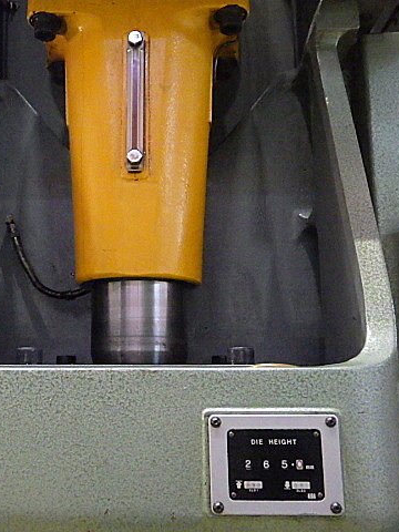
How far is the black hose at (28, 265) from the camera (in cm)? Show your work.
Edge pixels: (6, 218), (86, 295)
Actual span ≈ 15.6 cm
Span in pixels = √((86 - 6)² + (295 - 218)²) = 111 px
Focal length ≈ 570 px
Depth = focal length × actual span / span in pixels = 570 × 15.6 / 111 = 80.1 cm
